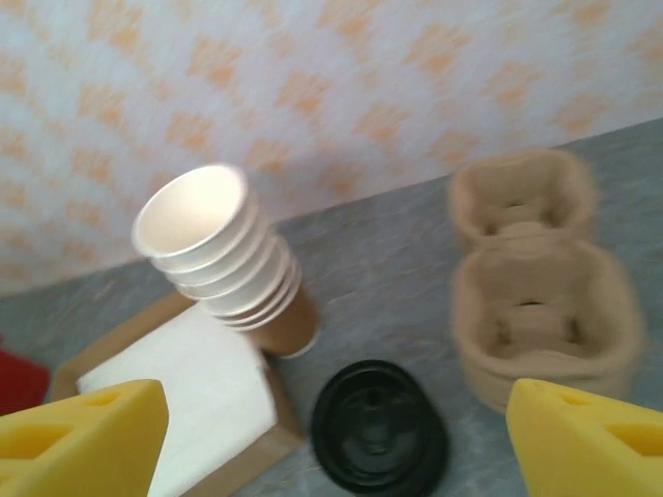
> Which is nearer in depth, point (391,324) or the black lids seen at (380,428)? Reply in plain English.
The black lids seen at (380,428) is the nearer one.
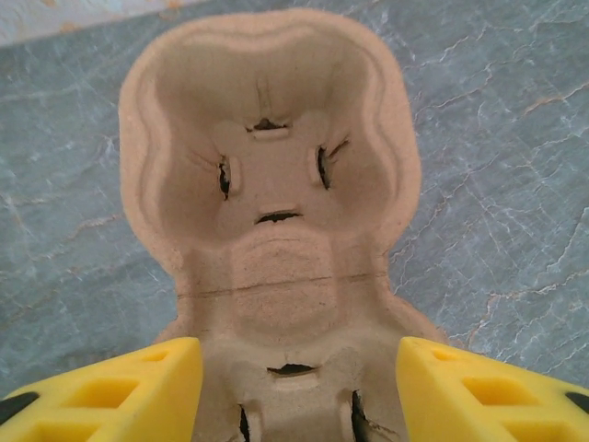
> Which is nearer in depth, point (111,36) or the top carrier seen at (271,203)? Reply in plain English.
The top carrier seen at (271,203) is the nearer one.
